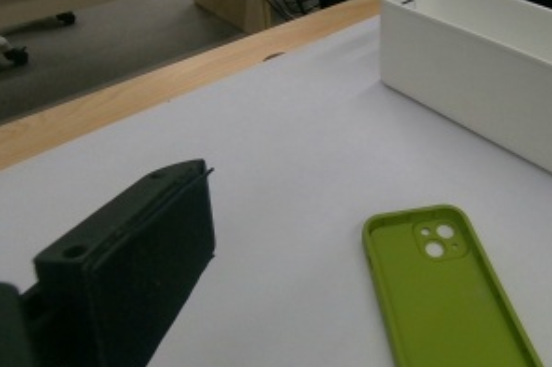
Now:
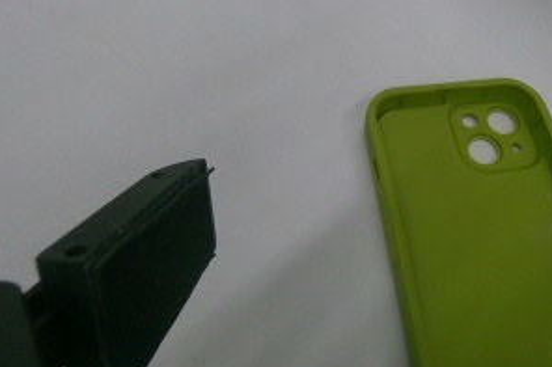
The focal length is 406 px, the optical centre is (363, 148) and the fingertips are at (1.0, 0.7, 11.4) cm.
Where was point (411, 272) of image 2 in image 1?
[394, 323]
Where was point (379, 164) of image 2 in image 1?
[372, 259]
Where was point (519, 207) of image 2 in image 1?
[457, 281]
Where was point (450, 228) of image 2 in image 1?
[416, 295]
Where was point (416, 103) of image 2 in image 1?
[392, 222]
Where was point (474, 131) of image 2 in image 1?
[428, 237]
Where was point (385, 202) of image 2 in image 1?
[376, 281]
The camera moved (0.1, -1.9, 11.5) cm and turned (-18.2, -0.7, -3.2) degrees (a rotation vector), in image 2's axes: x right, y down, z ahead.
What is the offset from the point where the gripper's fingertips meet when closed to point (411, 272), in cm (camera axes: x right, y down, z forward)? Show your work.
In image 1: (394, 323)
Lens distortion: small
Corrected for the turn = (394, 323) rotated by (18.2, 0.7, 3.2) degrees = (391, 186)
Shift in y = 186 - 272 = -86 px
Pixels from centre = 186 - 148 = 38 px
Depth = (focal length * move down - pixels from centre * move ahead) / shift = (406 * (-1.9) - 38 * 11.5) / (-86) = (-771.4 - 437) / (-86) = -1208.4 / (-86) = 14.1 cm
Right of the camera = (x - centre x) * depth / focal length = (411 - 363) * 14.1 / 406 = 1.7 cm
Down from the camera = (y - centre y) * depth / focal length = (272 - 148) * 14.1 / 406 = 4.3 cm
From the fingertips = (right, down, depth) - fingertips = (1.7, 4.3, 14.1) - (1.0, 0.7, 11.4) = (0.7, 3.6, 2.7) cm
Would the fingertips close on that exact spot? no
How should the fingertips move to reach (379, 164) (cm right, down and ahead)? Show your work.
In image 1: (372, 259)
Lens distortion: small
Corrected for the turn = (372, 259) rotated by (18.2, 0.7, 3.2) degrees = (374, 128)
Shift in y = 128 - 164 = -36 px
Pixels from centre = 128 - 148 = -20 px
Depth = (focal length * move down - pixels from centre * move ahead) / shift = (406 * (-1.9) - (-20) * 11.5) / (-36) = (-771.4 - (-230)) / (-36) = -541.4 / (-36) = 15.0 cm
Right of the camera = (x - centre x) * depth / focal length = (379 - 363) * 15.0 / 406 = 0.6 cm
Down from the camera = (y - centre y) * depth / focal length = (164 - 148) * 15.0 / 406 = 0.6 cm
From the fingertips = (right, down, depth) - fingertips = (0.6, 0.6, 15.0) - (1.0, 0.7, 11.4) = (-0.4, -0.1, 3.6) cm
Would the fingertips close on that exact spot? no
